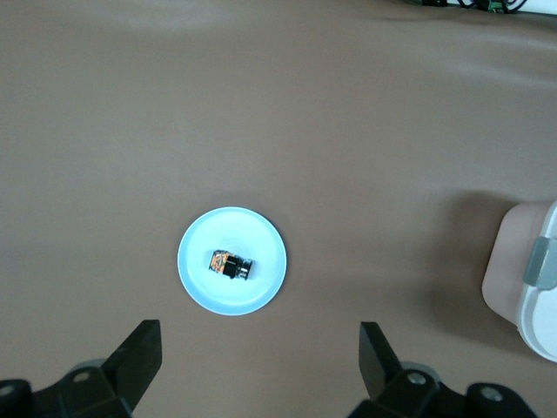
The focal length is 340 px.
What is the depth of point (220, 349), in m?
0.600
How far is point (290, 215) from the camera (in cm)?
58.8
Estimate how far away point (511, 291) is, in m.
0.481
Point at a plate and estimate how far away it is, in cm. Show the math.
Position in the image: (200, 287)
Edges: (177, 261), (286, 261)
Size in the image = 286 - 177 = 109 px
Real size ≈ 18.9 cm
Depth = focal length · real size / size in the image = 340 · 18.9 / 109 = 59.0 cm
